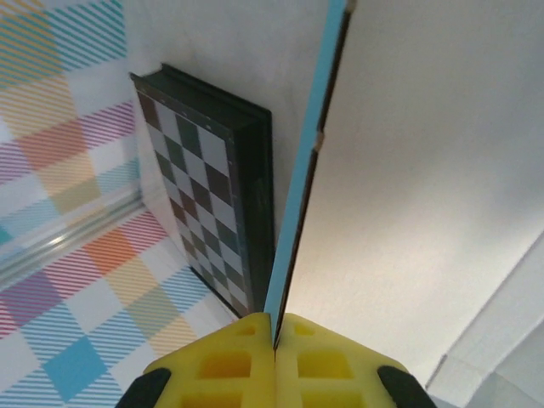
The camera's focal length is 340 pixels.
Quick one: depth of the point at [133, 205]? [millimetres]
It's roughly 822 millimetres from the lens.
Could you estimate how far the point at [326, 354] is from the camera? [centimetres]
Roughly 7.1 centimetres.
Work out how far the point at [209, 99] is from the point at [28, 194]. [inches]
Roughly 17.4 inches in a straight line.
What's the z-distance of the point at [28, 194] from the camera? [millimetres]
About 568 millimetres from the camera.
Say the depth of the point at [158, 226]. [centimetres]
Roughly 83.8 centimetres.
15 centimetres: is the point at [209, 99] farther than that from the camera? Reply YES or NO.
YES.
